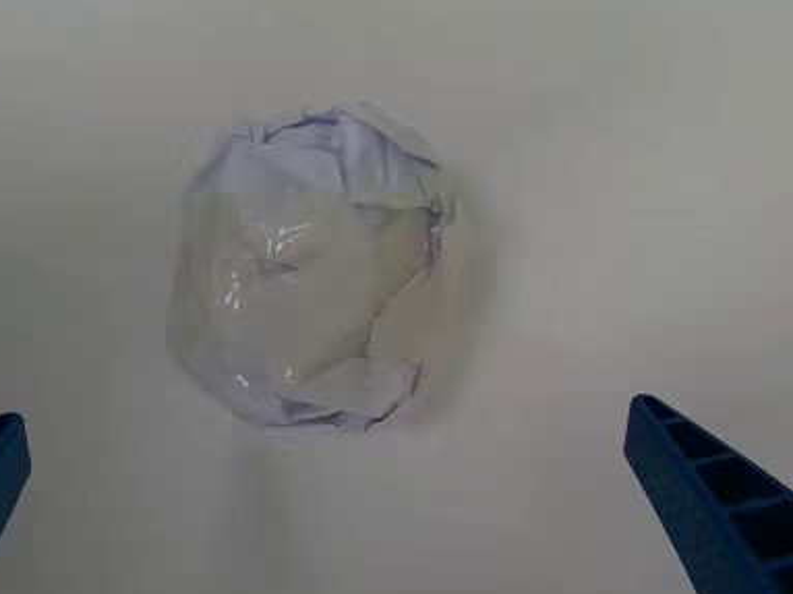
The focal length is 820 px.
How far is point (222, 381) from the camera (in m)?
0.182
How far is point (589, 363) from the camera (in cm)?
22.4
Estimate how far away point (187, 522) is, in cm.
22.2
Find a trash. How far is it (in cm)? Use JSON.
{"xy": [317, 272], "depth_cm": 17.1}
